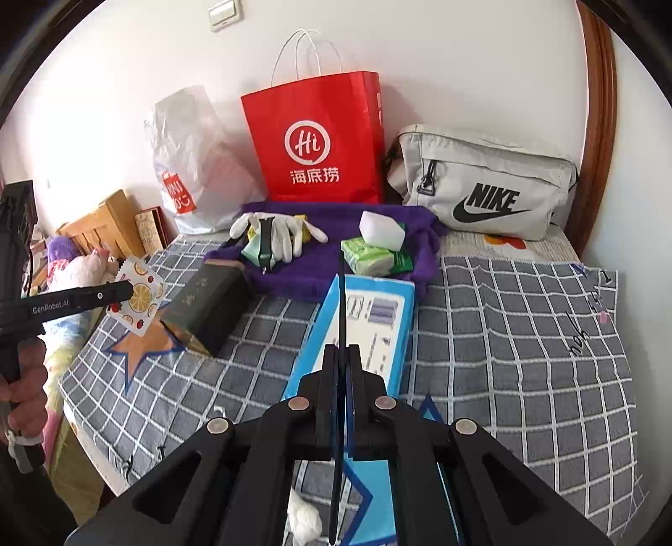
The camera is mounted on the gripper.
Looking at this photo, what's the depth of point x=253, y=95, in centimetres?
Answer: Depth: 34.5 centimetres.
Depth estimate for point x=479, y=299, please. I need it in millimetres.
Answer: Looks like 302 millimetres.
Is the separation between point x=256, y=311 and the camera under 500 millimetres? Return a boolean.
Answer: true
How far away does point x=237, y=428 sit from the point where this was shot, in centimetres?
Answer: It's about 6.8 centimetres away.
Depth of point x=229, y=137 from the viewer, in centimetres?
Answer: Roughly 51.6 centimetres from the viewpoint.
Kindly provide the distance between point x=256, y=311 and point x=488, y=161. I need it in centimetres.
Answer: About 42.7 centimetres apart.
